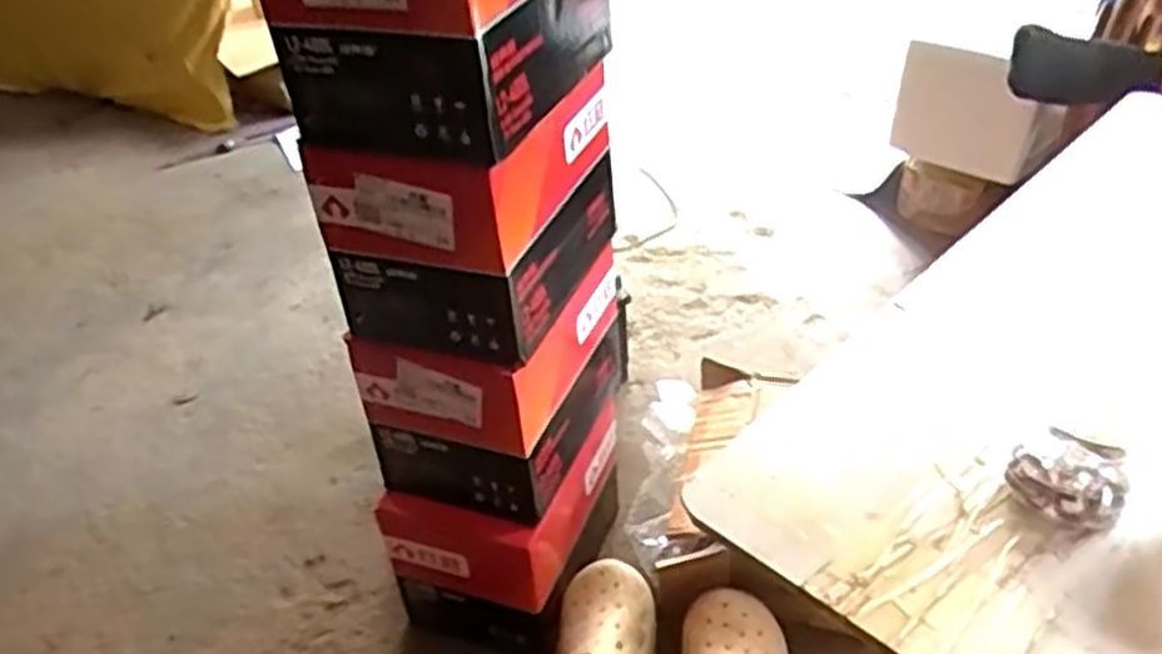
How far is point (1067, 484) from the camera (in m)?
0.597
